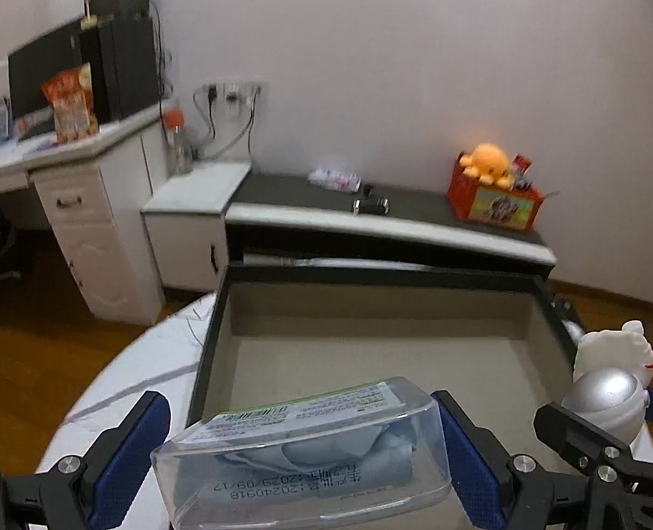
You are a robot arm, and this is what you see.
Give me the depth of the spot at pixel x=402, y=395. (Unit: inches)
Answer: The camera is 3.9 in from the spot at pixel x=402, y=395.
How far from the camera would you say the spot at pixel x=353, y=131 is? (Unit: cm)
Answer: About 119.0 cm from the camera.
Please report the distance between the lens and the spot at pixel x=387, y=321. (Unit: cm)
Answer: I'd estimate 28.1 cm.
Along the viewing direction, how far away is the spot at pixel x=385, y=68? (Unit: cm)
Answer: I'd say 103.5 cm.
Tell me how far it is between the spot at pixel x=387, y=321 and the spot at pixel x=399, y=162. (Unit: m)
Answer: About 1.094 m, straight-line.
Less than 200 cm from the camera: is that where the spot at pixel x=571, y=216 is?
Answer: yes
